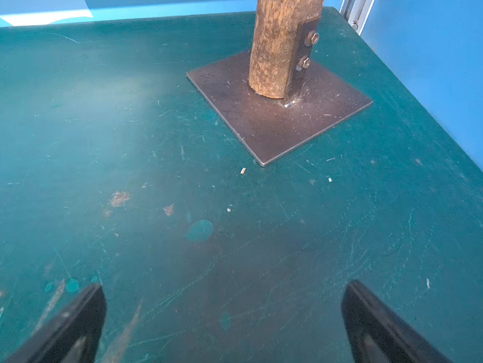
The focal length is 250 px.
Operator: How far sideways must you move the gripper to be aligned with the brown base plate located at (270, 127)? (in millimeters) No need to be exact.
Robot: Just about 47 mm to the right.
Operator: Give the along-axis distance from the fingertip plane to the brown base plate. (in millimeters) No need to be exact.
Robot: 170 mm forward.
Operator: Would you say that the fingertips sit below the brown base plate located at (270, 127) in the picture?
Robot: Yes.
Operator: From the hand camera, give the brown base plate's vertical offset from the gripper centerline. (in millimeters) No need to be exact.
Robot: The brown base plate is 8 mm up.
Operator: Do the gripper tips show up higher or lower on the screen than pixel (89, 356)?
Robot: In the shot, the gripper tips appear higher than pixel (89, 356).
